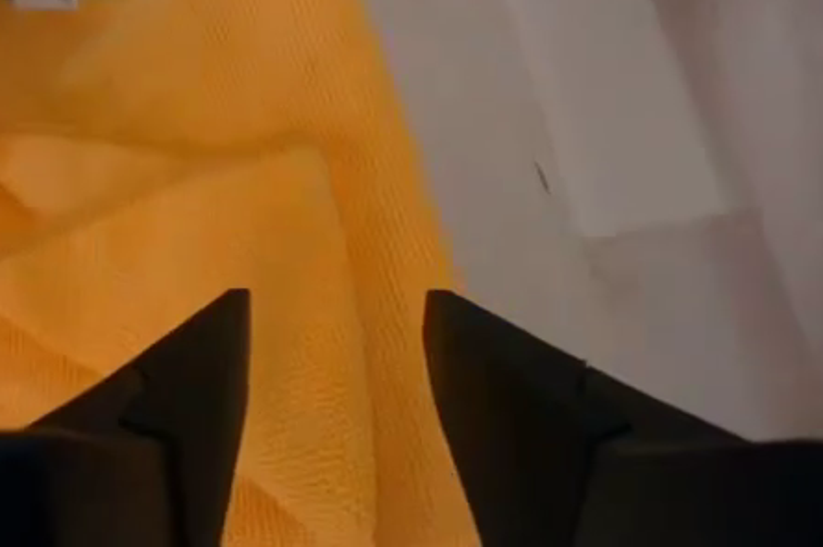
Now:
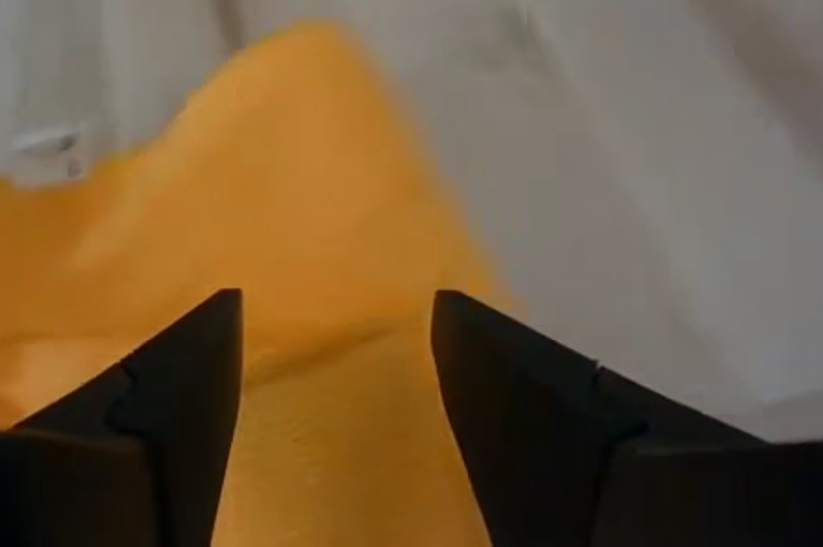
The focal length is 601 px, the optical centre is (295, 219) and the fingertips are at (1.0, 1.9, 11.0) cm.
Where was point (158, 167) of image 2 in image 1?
[140, 4]
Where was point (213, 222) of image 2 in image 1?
[188, 55]
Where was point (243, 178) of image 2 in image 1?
[216, 21]
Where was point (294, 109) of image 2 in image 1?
out of view
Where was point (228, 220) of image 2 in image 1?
[201, 56]
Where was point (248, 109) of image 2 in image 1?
out of view
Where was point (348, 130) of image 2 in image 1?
out of view
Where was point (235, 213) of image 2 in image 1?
[208, 50]
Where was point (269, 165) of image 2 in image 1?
[239, 13]
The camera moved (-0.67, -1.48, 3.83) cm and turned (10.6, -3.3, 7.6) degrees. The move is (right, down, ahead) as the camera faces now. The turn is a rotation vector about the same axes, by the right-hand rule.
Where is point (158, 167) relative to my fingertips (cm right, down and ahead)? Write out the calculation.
In image 1: (140, 4)
Lens distortion: small, but the point shifts too little to triangulate reliably
Depth by eye ≈ 18.2 cm
Right of the camera = (x - centre x) · depth / focal length = (158 - 295) · 18.2 / 601 = -4.1 cm
Down from the camera = (y - centre y) · depth / focal length = (167 - 219) · 18.2 / 601 = -1.6 cm
From the fingertips = (right, down, depth) - fingertips = (-4.1, -1.6, 18.2) - (1.0, 1.9, 11.0) = (-5.1, -3.5, 7.2) cm
Would closing now pinch that exact spot? no
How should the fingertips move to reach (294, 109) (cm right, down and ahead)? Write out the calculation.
In image 1: out of view, so can't triangulate
Depth by eye ≈ 18.0 cm
Right of the camera = (x - centre x) · depth / focal length = (294 - 295) · 18.0 / 601 = 0.0 cm
Down from the camera = (y - centre y) · depth / focal length = (109 - 219) · 18.0 / 601 = -3.3 cm
From the fingertips = (right, down, depth) - fingertips = (0.0, -3.3, 18.0) - (1.0, 1.9, 11.0) = (-1.0, -5.2, 7.0) cm
Would closing now pinch that exact spot? no
